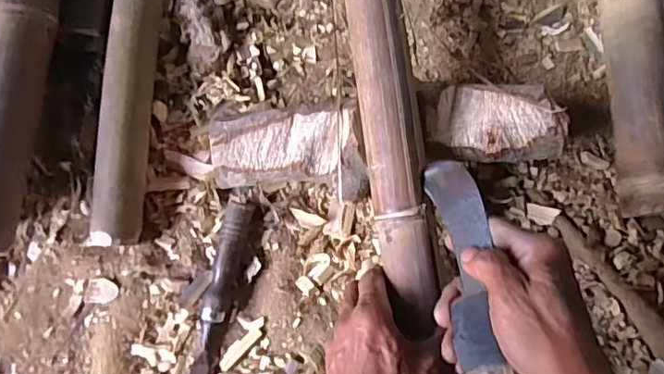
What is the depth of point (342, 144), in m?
0.499
